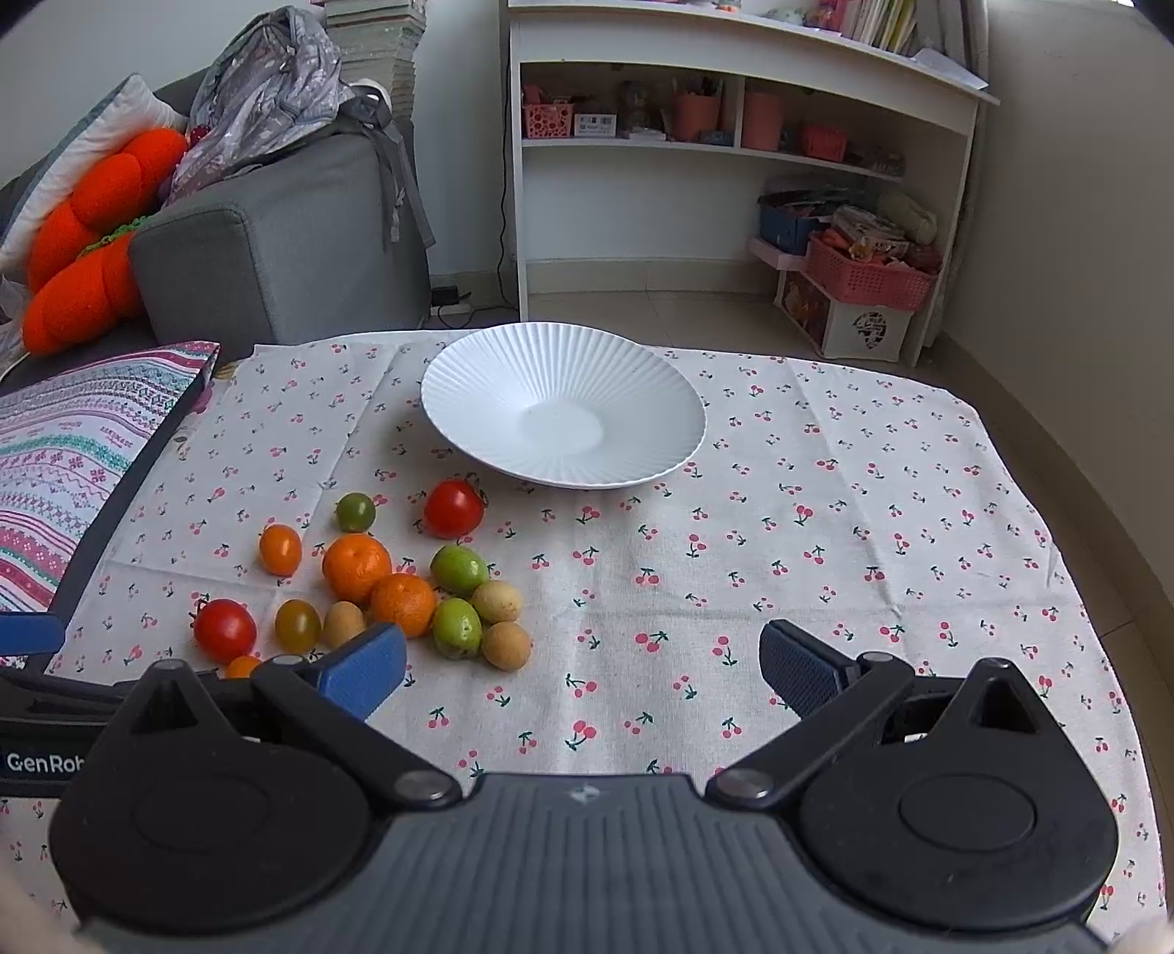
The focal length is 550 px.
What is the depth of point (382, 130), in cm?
70.5
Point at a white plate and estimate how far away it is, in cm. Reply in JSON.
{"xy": [560, 405], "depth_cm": 43.6}
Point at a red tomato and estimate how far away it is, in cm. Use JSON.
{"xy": [454, 508], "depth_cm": 32.9}
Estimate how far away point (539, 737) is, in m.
0.251
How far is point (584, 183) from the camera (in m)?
1.210
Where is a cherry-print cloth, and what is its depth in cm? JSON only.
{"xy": [853, 505], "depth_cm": 36.4}
